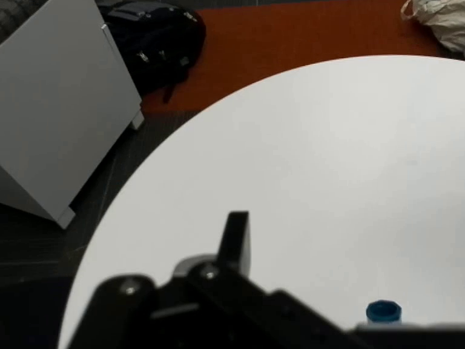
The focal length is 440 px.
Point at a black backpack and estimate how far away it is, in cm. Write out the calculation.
Pixel: (154, 41)
Endpoints: (144, 1), (182, 81)
Size in pixels = √((182 - 144)² + (81 - 1)²) = 89 px
Real size ≈ 30.0 cm
Depth = focal length · real size / size in pixels = 440 · 30.0 / 89 = 148.3 cm
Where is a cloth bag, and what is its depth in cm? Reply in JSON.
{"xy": [459, 6], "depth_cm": 155.5}
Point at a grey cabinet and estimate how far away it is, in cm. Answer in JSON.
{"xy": [39, 115], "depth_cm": 107.6}
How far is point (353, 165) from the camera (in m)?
0.458
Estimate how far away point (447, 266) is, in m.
0.385
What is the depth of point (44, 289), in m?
0.690
